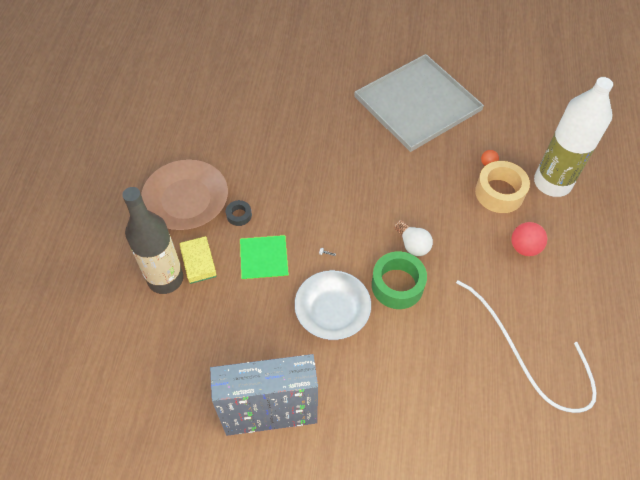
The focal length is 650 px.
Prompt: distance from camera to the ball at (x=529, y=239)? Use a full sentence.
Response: The picture puts the ball at (x=529, y=239) at a depth of 1.35 m.

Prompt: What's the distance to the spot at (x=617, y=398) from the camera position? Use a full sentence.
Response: From where the picture was taken, the spot at (x=617, y=398) is about 1.24 m away.

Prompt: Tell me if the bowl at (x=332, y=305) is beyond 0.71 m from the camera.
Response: Yes.

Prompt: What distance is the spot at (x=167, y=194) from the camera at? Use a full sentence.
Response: The range from the camera to the spot at (x=167, y=194) is 1.47 m.

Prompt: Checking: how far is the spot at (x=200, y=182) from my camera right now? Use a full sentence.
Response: The camera depth at the spot at (x=200, y=182) is 1.49 m.

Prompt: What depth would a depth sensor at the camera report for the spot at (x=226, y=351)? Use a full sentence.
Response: From the lens, the spot at (x=226, y=351) is about 1.28 m away.

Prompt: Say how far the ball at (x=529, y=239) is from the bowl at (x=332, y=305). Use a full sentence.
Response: The ball at (x=529, y=239) and the bowl at (x=332, y=305) are 0.43 m apart.

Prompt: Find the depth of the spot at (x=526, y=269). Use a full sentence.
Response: Looking through the camera, the spot at (x=526, y=269) is about 1.39 m away.

